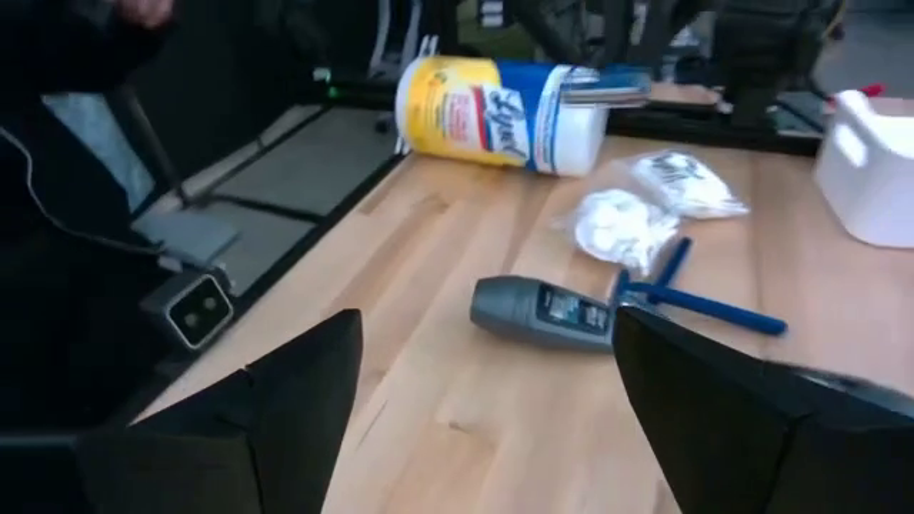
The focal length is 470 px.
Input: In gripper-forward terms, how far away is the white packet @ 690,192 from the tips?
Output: Close to 300 mm.
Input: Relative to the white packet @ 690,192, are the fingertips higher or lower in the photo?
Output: The fingertips are lower in the photo.
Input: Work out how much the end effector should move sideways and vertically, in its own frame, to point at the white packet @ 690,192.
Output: The gripper should go 195 mm to the right and 36 mm down.
